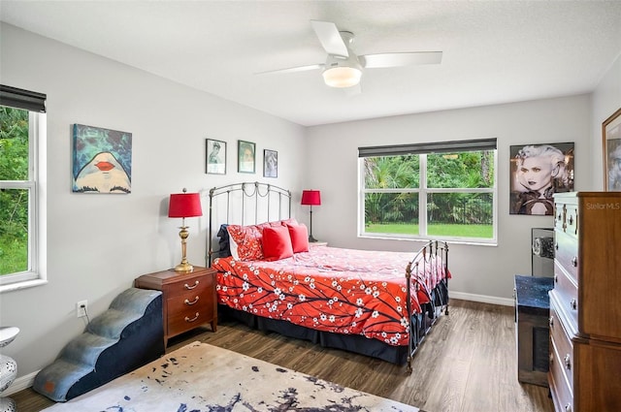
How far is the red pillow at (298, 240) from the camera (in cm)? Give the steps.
Opposite edges: (295, 223), (300, 253)
Actual span: about 39.4 cm
Apparent span = sqrt((300 - 295)^2 + (253 - 223)^2) = 30 px
Focal length: about 340 px
Distance from the camera = focal length * actual span / apparent span = 340 * 39.4 / 30 = 446.5 cm
